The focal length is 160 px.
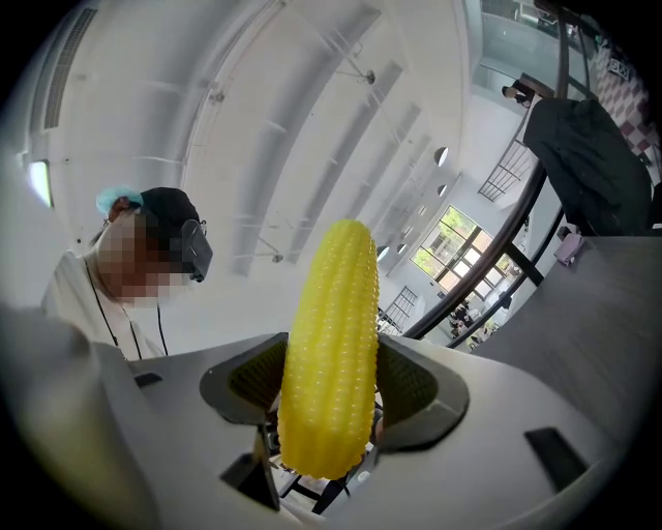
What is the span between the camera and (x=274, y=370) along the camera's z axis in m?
0.07
